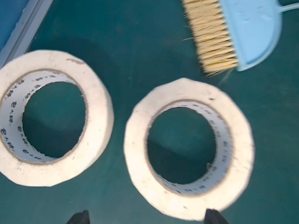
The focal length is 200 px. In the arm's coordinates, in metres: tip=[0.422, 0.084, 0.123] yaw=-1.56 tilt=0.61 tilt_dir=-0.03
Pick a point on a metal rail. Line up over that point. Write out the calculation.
Metal rail: pixel (24, 30)
Spot straight below the gripper: (146, 168)
Offset right in the picture ≈ -0.149 m
Offset up in the picture ≈ 0.144 m
Picture right, in the arm's axes = (cos(yaw), sin(yaw)) = (cos(-1.56), sin(-1.56)) = (0.011, -1.000)
Picture up, in the arm's axes = (-sin(yaw), cos(yaw)) = (1.000, 0.011)
Move = offset right · picture right + offset up · picture up = -0.149 · (0.011, -1.000) + 0.144 · (1.000, 0.011) = (0.142, 0.151) m
New position = tip + move = (0.422, 0.084) + (0.142, 0.151) = (0.564, 0.235) m
Distance to move = √(0.142² + 0.151²) = 0.207 m
Lined up already (within 0.02 m)? 0.207 ≥ 0.02, so no
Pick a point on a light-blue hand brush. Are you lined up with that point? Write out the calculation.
Light-blue hand brush: pixel (237, 15)
Spot straight below the gripper: (146, 168)
Offset right in the picture ≈ 0.104 m
Offset up in the picture ≈ 0.149 m
Picture right, in the arm's axes = (cos(yaw), sin(yaw)) = (cos(-1.56), sin(-1.56)) = (0.011, -1.000)
Picture up, in the arm's axes = (-sin(yaw), cos(yaw)) = (1.000, 0.011)
Move = offset right · picture right + offset up · picture up = 0.104 · (0.011, -1.000) + 0.149 · (1.000, 0.011) = (0.150, -0.102) m
New position = tip + move = (0.422, 0.084) + (0.150, -0.102) = (0.572, -0.018) m
Distance to move = √(0.150² + (-0.102)²) = 0.181 m
Lined up (within 0.02 m)? 0.181 ≥ 0.02, so no
